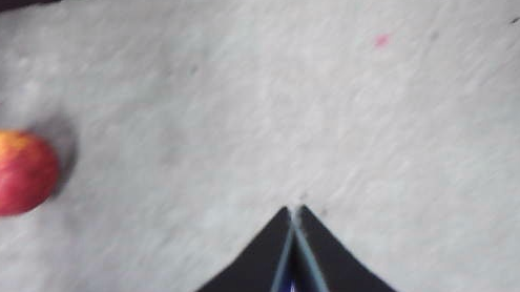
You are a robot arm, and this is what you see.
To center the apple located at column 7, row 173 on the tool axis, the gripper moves 231mm to the left and 102mm down.
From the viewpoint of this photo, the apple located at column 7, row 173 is 383mm away.
